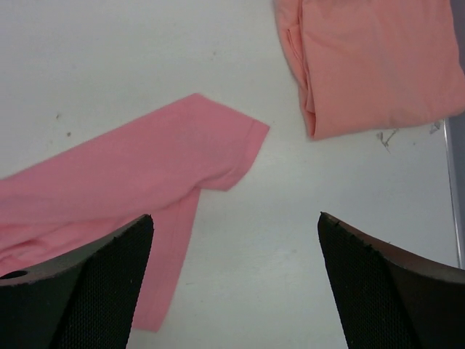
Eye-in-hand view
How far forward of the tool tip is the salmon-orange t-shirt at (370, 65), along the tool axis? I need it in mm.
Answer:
Around 277 millimetres
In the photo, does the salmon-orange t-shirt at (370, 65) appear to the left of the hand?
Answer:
No
